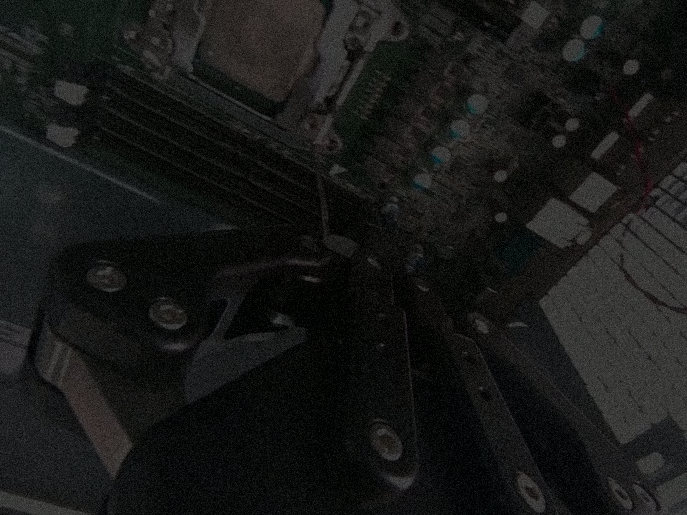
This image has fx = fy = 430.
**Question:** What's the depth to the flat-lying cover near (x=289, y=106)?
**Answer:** 18.4 cm

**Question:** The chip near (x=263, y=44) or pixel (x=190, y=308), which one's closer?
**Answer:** pixel (x=190, y=308)

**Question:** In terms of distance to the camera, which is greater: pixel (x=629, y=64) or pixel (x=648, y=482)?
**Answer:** pixel (x=629, y=64)

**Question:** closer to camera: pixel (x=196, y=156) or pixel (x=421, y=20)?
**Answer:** pixel (x=421, y=20)

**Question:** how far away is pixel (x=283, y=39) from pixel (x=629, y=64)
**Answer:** 13.8 cm

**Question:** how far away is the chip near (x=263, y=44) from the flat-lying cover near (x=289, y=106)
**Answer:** 2.6 cm

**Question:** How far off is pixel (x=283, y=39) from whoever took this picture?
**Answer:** 16.8 cm

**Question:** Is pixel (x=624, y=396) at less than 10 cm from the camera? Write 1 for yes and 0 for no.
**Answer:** 0

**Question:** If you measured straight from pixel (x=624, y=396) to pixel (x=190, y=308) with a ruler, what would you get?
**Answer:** 14.7 cm

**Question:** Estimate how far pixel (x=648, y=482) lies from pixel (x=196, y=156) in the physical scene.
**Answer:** 19.8 cm

